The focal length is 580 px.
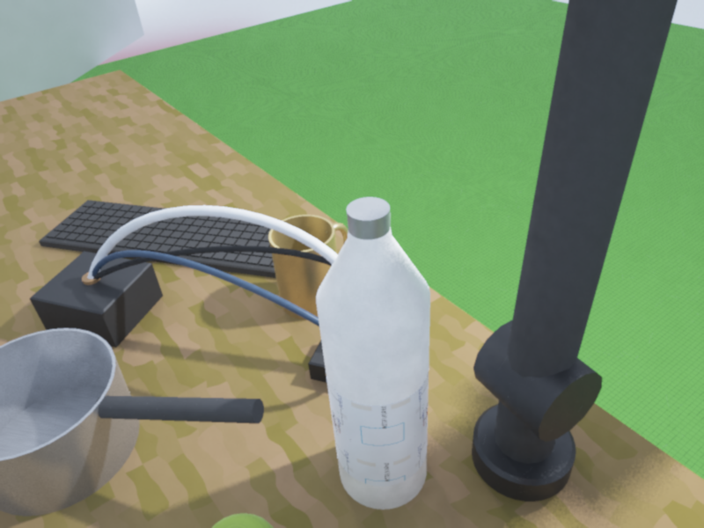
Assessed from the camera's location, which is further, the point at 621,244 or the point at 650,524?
the point at 621,244

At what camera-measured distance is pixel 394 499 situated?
1.784 feet

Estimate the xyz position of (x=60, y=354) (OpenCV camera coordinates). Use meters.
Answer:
(-0.335, 0.104, 0.663)

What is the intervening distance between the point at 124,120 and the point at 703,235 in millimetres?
2081

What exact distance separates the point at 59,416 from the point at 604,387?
1.479m

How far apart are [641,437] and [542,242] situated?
1.041 ft

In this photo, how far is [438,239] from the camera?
2304mm

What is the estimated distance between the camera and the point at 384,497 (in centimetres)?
54.0

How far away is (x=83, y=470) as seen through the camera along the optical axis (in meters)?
0.563

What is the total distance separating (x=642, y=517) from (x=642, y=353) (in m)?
1.384

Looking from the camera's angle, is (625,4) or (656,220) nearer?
(625,4)

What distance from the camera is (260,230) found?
0.918 m

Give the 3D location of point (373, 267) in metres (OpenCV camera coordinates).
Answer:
(0.015, 0.003, 0.403)

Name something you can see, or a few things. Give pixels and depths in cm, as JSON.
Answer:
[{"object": "pot", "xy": [58, 399], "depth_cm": 68.3}, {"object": "bottle", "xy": [377, 360], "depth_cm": 42.7}, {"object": "keyboard", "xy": [165, 236], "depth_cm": 92.3}]

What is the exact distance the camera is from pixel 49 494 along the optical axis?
55.5 centimetres

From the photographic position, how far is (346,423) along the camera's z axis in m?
0.489

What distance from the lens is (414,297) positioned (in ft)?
1.375

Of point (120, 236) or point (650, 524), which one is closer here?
point (650, 524)
